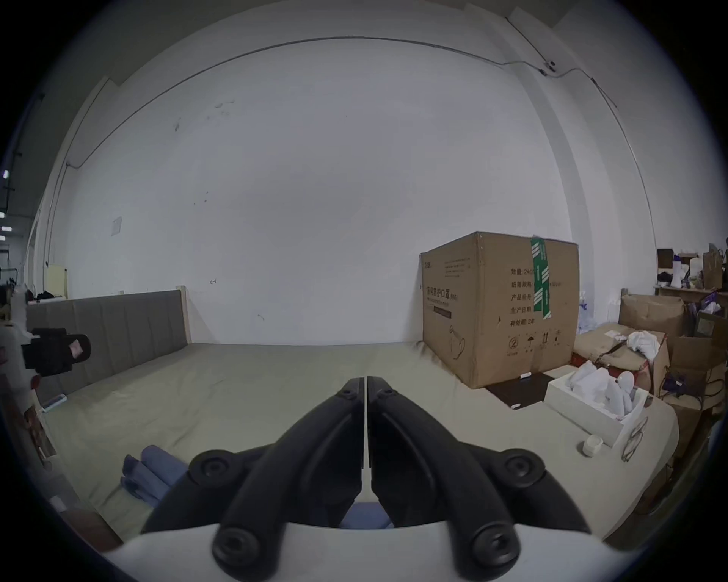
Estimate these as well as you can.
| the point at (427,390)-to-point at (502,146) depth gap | 531 millimeters |
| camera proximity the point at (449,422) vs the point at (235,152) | The point at (449,422) |
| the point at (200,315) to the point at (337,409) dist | 1498 millimeters |
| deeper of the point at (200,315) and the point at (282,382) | The point at (200,315) |
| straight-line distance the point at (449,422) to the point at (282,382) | 559 millimeters |
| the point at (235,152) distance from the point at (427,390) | 1716 millimeters |
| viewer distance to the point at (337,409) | 79 millimeters |
